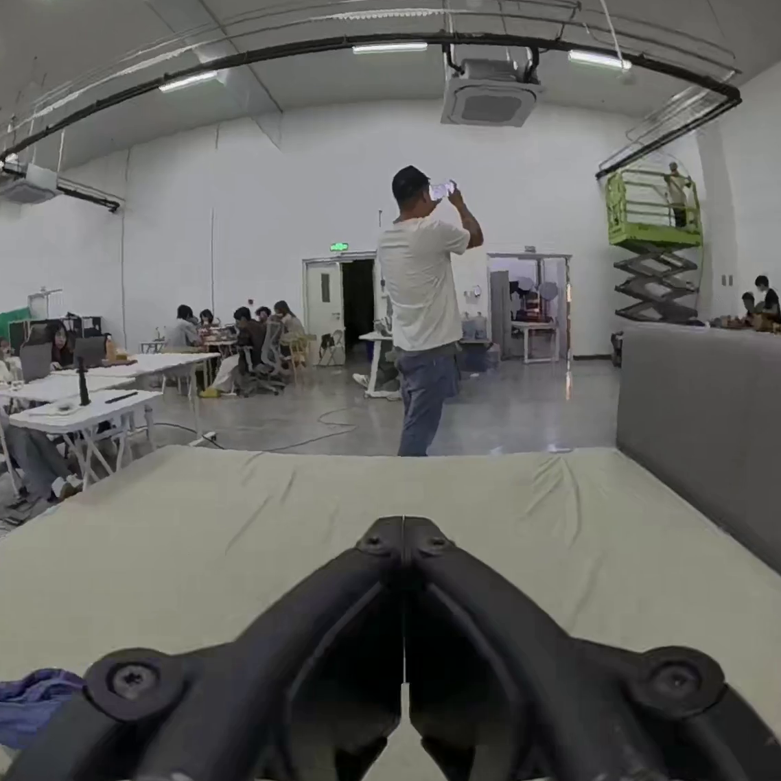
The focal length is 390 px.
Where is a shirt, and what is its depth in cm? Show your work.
Location: (416, 249)
Edge pixels: (414, 350), (425, 218)
Size in pixels = sqrt((425 - 414)^2 + (350 - 218)^2) = 132 px
Actual size ≈ 64.5 cm
Distance from the camera = focal length * actual size / size in pixels = 390 * 64.5 / 132 = 190.6 cm
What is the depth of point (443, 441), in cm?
308.8
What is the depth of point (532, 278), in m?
7.275
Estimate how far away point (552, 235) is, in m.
6.964
